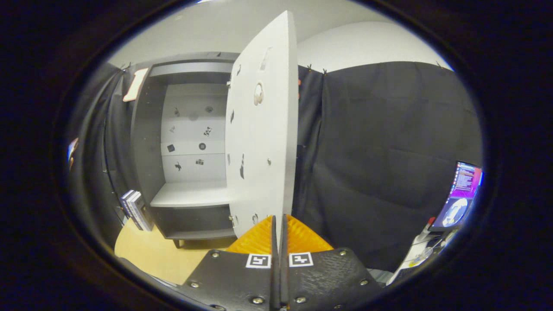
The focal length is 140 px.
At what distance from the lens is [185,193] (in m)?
0.479

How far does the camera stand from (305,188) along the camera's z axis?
44.64 inches

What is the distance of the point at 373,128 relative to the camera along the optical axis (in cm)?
66.8

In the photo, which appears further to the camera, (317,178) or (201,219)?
(317,178)

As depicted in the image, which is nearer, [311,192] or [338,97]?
[338,97]

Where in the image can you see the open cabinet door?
[263,129]

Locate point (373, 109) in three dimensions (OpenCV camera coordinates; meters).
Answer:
(0.551, -0.352, 0.656)

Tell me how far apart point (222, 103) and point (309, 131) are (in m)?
0.638

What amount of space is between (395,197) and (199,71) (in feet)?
3.811

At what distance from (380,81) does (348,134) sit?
19.04 inches

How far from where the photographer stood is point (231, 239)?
596 mm

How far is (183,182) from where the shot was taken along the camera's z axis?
59.2 centimetres

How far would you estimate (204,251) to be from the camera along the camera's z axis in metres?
0.465

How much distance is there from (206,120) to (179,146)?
0.214 meters

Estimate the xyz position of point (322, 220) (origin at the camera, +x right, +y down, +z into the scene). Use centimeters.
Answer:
(32.8, 52.3, 96.8)

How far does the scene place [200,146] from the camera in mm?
649

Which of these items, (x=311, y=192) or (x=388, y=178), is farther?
(x=311, y=192)

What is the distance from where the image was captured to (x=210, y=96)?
0.624 metres
